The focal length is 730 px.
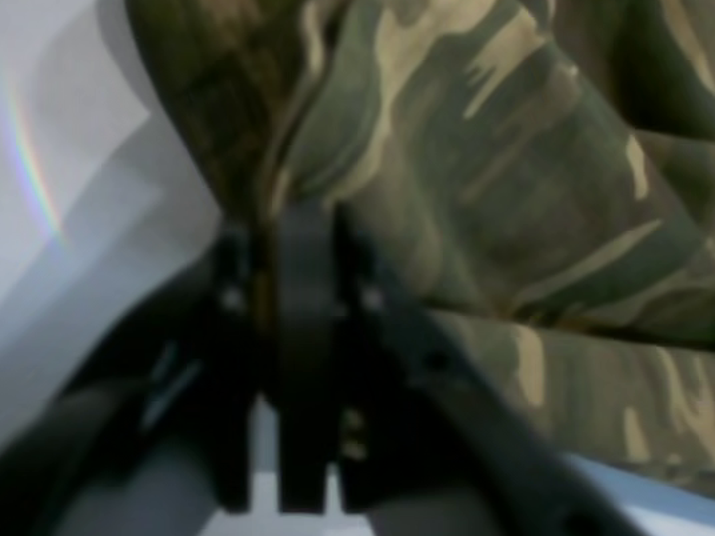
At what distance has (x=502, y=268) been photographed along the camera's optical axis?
19.3 cm

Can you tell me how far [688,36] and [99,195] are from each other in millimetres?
181

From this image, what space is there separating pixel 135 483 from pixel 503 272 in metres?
0.14

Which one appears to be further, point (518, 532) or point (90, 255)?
point (90, 255)

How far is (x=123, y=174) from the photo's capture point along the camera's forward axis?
201 mm

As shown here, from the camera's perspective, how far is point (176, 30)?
0.625 ft

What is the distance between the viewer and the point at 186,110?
200 millimetres

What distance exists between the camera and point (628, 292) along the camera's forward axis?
0.20 metres

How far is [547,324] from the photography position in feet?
0.66

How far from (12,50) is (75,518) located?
0.18 meters

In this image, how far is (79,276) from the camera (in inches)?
7.62

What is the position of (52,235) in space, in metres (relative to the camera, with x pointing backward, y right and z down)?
(-0.193, -0.084, -0.009)

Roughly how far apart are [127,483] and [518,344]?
127 millimetres

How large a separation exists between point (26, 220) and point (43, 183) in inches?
0.45

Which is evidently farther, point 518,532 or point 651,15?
point 651,15

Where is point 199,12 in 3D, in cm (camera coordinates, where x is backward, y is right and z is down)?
(-18.9, -4.2, -6.7)

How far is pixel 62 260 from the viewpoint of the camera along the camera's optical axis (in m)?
0.19

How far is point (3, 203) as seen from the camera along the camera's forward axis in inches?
7.52

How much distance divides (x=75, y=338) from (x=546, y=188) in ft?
0.43

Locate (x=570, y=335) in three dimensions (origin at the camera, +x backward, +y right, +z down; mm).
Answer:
(-189, 53, 17)
